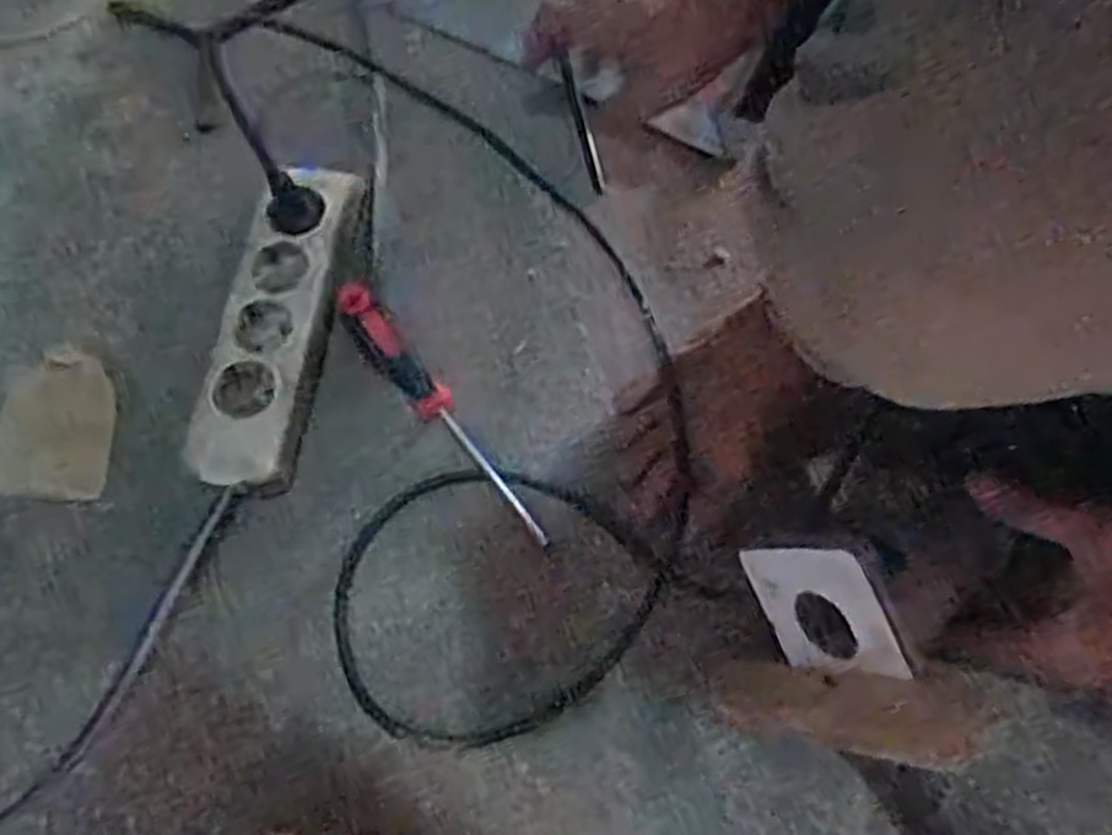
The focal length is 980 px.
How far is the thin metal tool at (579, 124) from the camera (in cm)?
68.5
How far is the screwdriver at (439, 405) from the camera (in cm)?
60.4
